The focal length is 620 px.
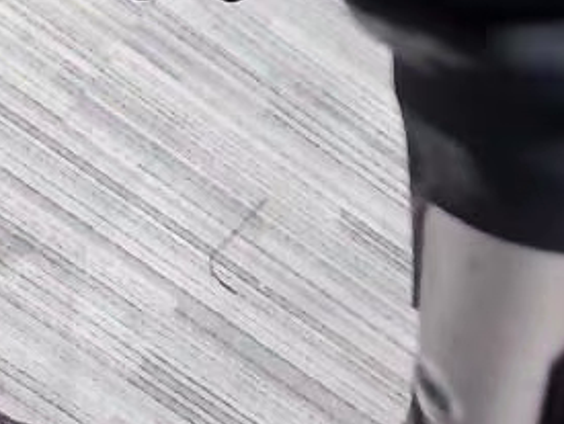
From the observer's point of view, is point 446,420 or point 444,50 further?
point 446,420

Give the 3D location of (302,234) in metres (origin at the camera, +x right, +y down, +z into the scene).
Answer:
(0.021, 0.023, 0.688)

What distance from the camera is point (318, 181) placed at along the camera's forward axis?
715 mm

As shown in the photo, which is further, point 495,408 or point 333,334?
point 333,334

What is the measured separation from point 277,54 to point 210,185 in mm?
197

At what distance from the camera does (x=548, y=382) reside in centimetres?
9.3

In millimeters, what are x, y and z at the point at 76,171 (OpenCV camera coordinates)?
(-204, -40, 600)

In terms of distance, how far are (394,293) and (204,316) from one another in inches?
8.71

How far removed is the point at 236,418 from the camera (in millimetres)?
605

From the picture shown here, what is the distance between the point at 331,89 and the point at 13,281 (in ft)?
1.40

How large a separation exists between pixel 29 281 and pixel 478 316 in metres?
0.53

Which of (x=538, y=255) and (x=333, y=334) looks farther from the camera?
(x=333, y=334)

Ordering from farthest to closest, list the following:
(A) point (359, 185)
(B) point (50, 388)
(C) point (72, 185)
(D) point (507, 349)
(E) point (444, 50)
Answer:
(A) point (359, 185), (C) point (72, 185), (B) point (50, 388), (D) point (507, 349), (E) point (444, 50)

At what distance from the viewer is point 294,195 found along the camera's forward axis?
69.6cm

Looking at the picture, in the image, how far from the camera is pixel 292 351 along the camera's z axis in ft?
2.12

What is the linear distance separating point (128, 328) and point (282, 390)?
16.1 cm

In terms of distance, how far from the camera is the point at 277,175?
695 millimetres

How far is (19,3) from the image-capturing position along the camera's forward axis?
62.0 centimetres

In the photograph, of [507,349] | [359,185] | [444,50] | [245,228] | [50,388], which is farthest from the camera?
[359,185]

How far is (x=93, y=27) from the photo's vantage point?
650mm

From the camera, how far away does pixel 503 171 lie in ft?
0.24

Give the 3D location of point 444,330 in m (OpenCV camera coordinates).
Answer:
(0.023, 0.016, 0.095)
